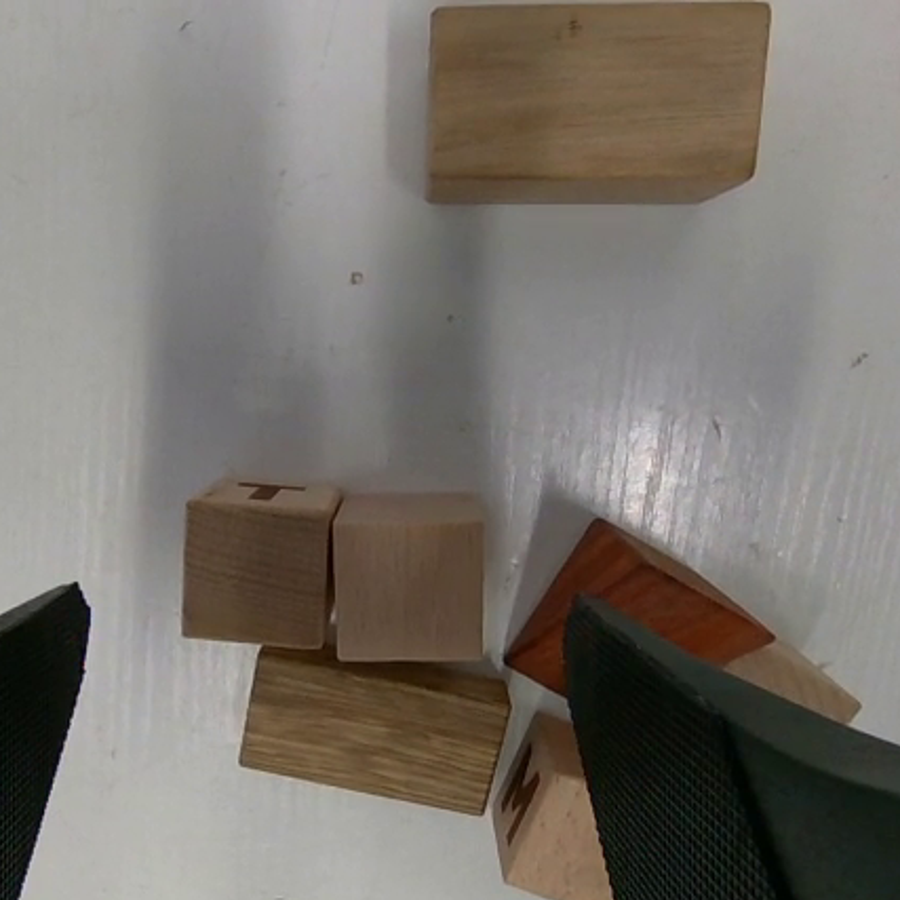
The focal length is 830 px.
To drag the longer tan block at (570, 104) away from the plain cube at (256, 546), should I pull it rightward in the picture?

yes

From the camera, which is not to the left of the other, the reddish-brown block at (612, 568) or the plain cube at (256, 546)?

the reddish-brown block

If someone looks at this photo as it is, which side, right or left, should they search for the reddish-brown block at (612, 568)?

right

